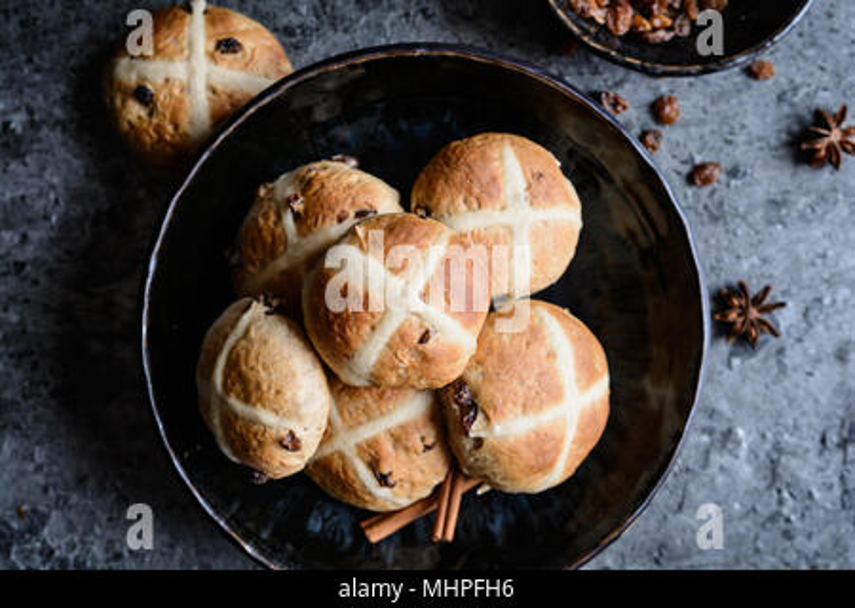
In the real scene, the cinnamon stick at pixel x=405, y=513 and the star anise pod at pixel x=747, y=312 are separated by 176mm, point to point.
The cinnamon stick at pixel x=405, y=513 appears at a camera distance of 498mm.
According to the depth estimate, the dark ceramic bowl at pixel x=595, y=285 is 507mm from the camera.
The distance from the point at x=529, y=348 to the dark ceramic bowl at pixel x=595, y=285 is 65mm.
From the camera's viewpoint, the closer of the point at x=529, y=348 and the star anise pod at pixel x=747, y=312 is the point at x=529, y=348.
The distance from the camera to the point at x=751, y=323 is 530mm.
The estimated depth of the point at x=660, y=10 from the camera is 514mm.
